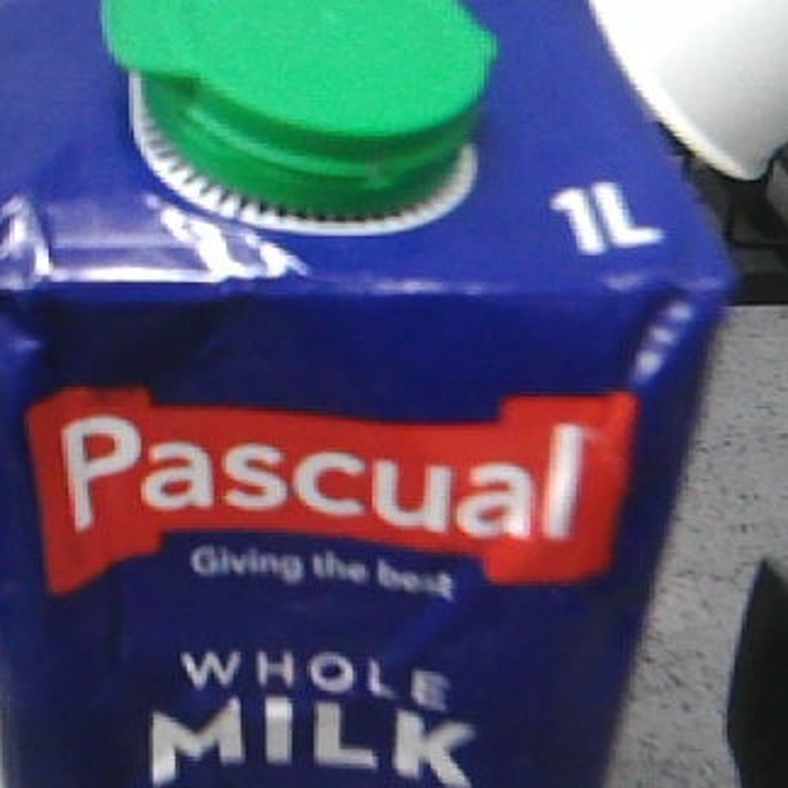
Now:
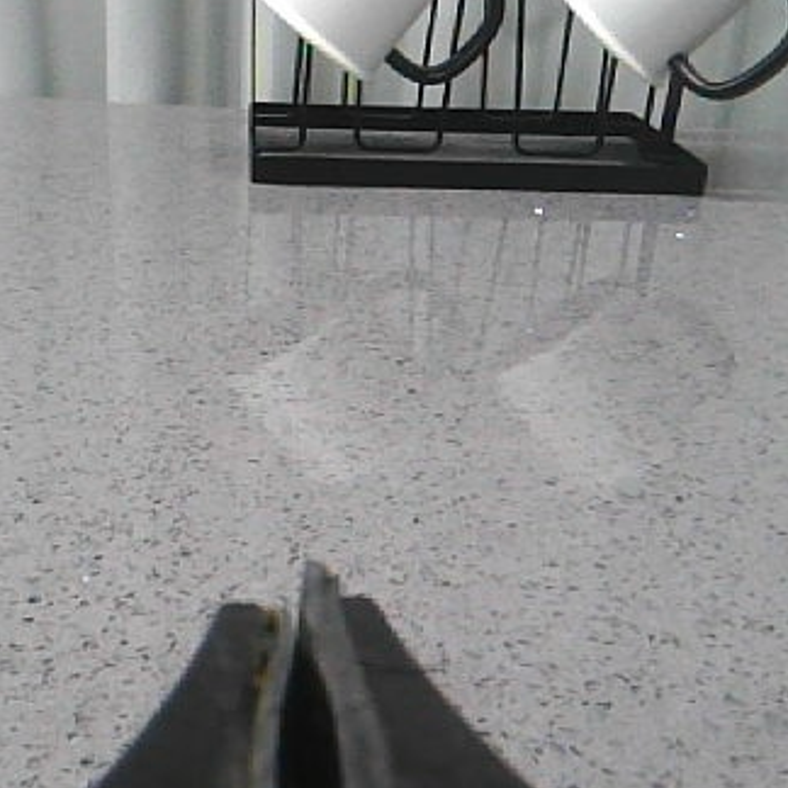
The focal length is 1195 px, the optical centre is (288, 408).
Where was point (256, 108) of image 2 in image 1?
hidden
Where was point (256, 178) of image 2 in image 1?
hidden
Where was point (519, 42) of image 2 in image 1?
hidden
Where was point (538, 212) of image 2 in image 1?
hidden
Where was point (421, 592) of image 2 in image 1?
out of view
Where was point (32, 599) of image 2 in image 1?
out of view
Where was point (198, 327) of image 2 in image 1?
hidden
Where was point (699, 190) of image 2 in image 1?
out of view
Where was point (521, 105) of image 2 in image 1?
hidden
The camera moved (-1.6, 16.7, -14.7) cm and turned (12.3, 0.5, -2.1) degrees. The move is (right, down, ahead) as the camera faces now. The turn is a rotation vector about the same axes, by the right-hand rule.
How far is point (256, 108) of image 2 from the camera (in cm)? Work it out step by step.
In image 1: hidden, so can't triangulate
Estimated depth ~ 66.5 cm
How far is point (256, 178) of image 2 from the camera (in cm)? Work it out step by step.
In image 1: hidden, so can't triangulate
Estimated depth ~ 58.1 cm
